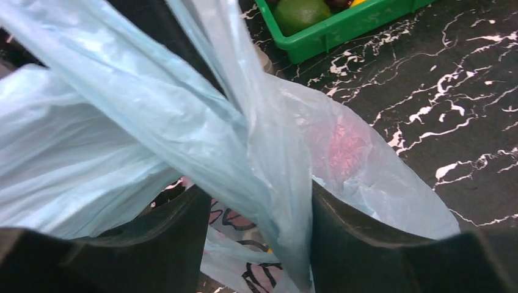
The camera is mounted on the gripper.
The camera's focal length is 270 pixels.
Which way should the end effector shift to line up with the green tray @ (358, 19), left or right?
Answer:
Right
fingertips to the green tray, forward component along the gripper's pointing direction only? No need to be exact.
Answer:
26 cm
